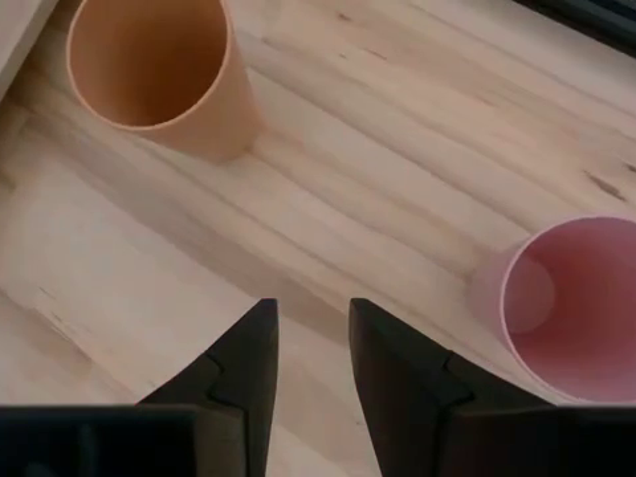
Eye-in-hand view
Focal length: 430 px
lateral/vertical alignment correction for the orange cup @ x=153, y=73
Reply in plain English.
For the TCP to aim directly at the orange cup @ x=153, y=73, the required in-plane correction is 0.090 m to the left and 0.061 m up.
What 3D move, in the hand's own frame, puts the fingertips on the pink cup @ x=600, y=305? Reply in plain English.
The TCP reaches the pink cup @ x=600, y=305 after a tool-frame translation of 0.168 m to the right, 0.060 m down and 0.114 m forward.
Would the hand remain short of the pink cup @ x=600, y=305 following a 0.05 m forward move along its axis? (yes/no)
yes
